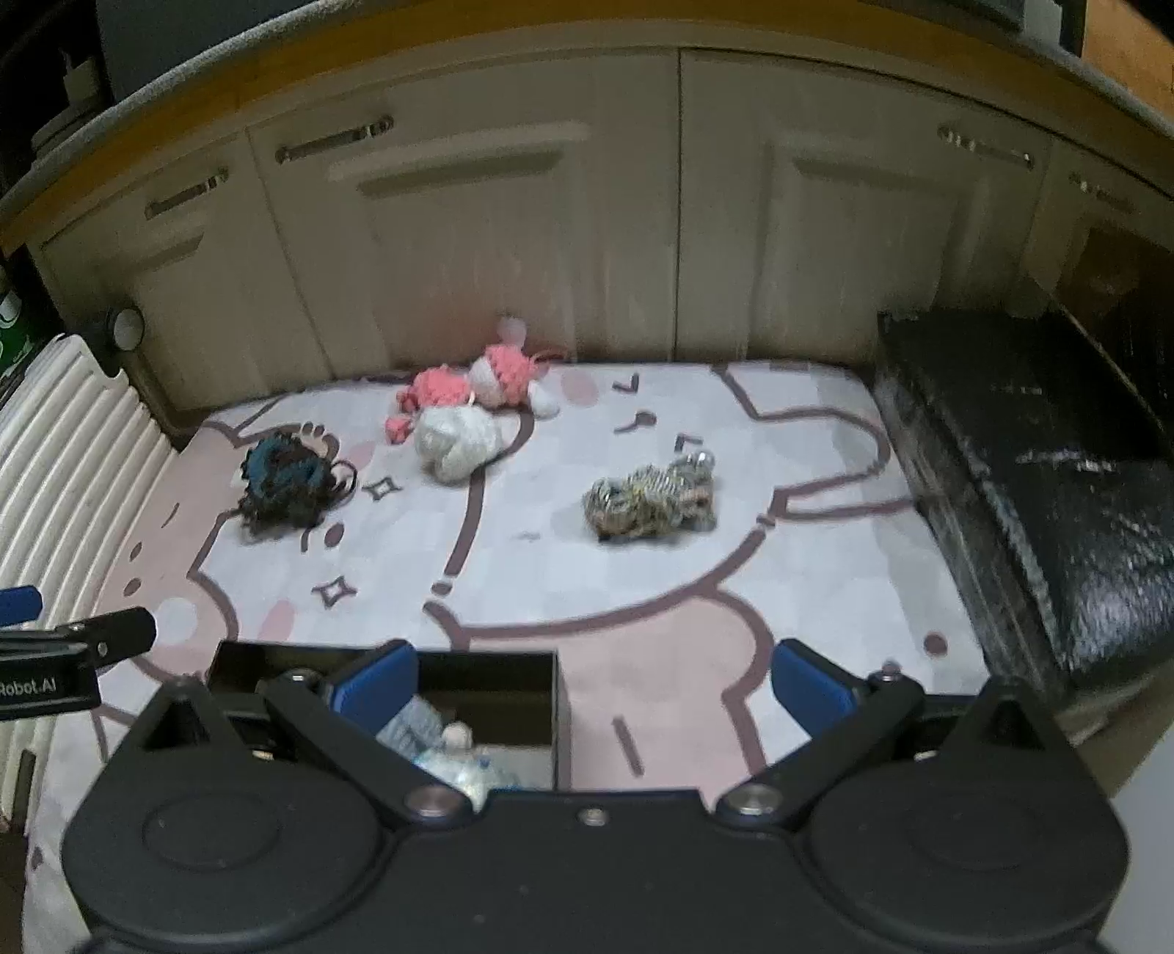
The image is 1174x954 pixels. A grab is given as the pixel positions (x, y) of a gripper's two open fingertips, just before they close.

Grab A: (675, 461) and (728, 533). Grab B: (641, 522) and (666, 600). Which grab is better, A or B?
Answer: A

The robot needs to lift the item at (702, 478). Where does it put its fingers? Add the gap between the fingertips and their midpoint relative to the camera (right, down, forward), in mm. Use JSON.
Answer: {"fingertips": [[622, 474], [688, 553]], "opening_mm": 83, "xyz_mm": [38, 1, 372]}

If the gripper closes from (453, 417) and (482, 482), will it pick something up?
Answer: Yes

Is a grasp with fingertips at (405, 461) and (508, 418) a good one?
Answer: Yes

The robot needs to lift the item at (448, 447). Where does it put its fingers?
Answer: [[414, 465], [505, 423]]

